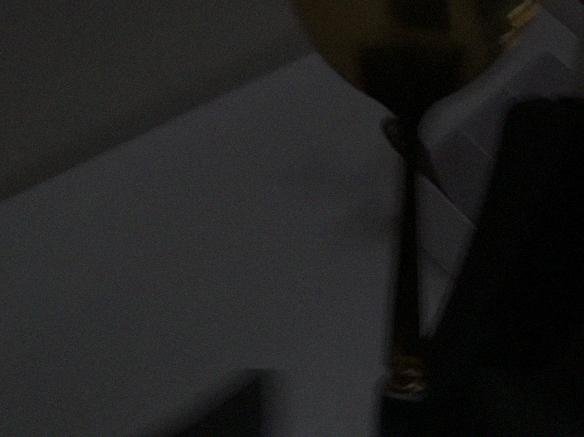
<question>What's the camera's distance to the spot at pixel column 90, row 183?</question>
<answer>60.5 cm</answer>
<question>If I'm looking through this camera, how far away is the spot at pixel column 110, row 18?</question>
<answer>54.5 cm</answer>
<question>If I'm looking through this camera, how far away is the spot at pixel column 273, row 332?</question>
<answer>54.8 cm</answer>
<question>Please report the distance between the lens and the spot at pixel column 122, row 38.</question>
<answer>56.9 cm</answer>
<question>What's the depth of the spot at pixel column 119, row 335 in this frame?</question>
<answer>52.9 cm</answer>
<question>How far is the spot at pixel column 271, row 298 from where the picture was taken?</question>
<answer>56.5 cm</answer>
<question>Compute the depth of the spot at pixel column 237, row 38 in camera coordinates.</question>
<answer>67.1 cm</answer>
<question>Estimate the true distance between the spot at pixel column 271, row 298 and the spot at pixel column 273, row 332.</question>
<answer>3.0 cm</answer>
